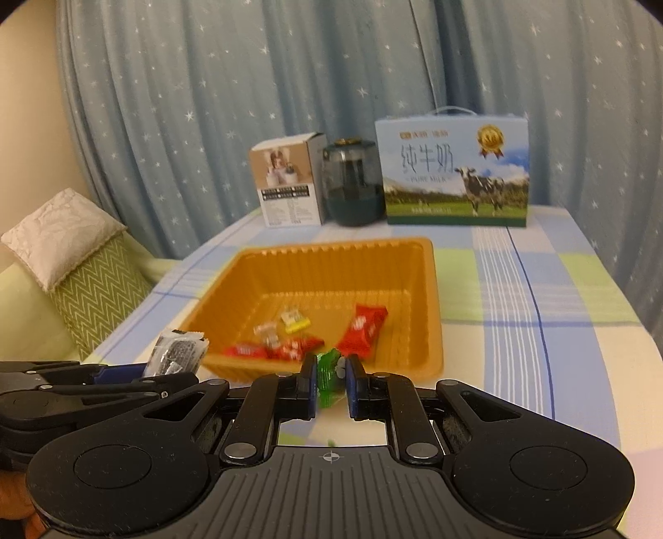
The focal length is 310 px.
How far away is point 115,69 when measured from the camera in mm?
747

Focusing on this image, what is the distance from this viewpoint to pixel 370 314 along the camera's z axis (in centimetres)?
32.9

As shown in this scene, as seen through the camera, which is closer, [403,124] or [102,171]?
[403,124]

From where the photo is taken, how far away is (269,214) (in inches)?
25.90

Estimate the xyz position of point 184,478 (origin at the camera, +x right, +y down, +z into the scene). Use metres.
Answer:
(-0.027, 0.036, 0.045)

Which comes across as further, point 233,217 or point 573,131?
point 233,217

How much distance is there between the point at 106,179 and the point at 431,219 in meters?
1.37

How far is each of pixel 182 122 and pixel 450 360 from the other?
1.00m

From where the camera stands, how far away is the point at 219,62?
0.68 metres

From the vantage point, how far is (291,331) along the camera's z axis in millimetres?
366

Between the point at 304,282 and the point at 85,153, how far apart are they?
4.540 feet

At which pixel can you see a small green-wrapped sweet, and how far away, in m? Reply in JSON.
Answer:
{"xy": [329, 375], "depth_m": 0.133}

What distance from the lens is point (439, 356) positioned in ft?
0.74

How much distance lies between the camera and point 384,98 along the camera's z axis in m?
0.59

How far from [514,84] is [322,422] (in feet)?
2.42

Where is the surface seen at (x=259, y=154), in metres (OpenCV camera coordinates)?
(-0.146, -0.270, 0.585)

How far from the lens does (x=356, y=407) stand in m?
0.10

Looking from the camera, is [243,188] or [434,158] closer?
[434,158]
